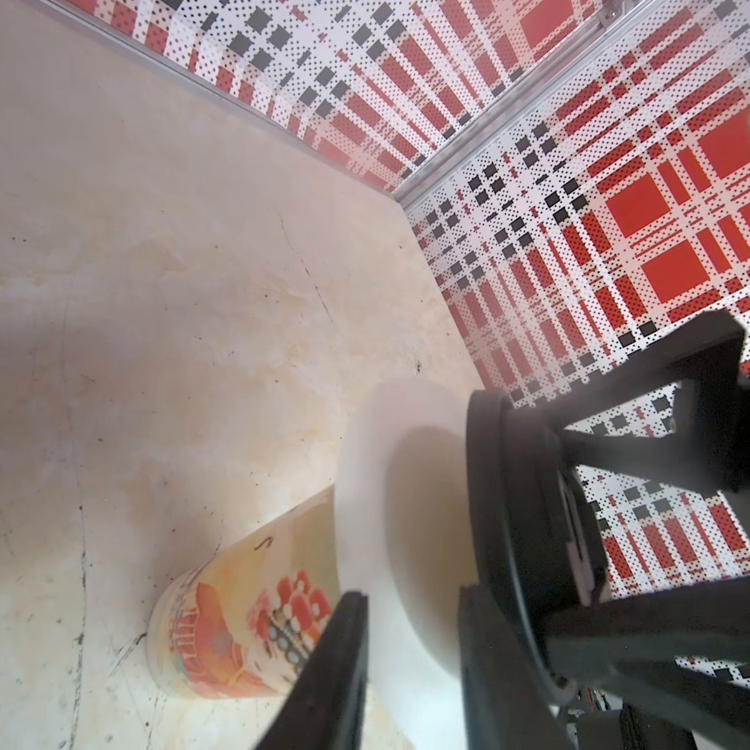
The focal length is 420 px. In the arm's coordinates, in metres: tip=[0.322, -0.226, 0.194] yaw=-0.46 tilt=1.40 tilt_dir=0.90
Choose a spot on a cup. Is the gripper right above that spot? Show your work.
Cup: pixel (253, 617)
Going straight down, the gripper lands at: (76, 728)
Gap right in the image ≈ 0.012 m
Gap up in the image ≈ 0.021 m
Image right, in the arm's axes = (cos(yaw), sin(yaw)) = (cos(-0.46), sin(-0.46)) = (0.896, -0.444)
Image up, in the arm's axes = (-sin(yaw), cos(yaw)) = (0.444, 0.896)
Move = gap right × image right + gap up × image up = 0.012 × (0.896, -0.444) + 0.021 × (0.444, 0.896) = (0.020, 0.013) m
Goal = tip + move = (0.322, -0.226) + (0.020, 0.013) = (0.342, -0.213) m
Length of the move = √(0.020² + 0.013²) = 0.024 m
Lined up (within 0.02 m)? 0.024 ≥ 0.02, so no
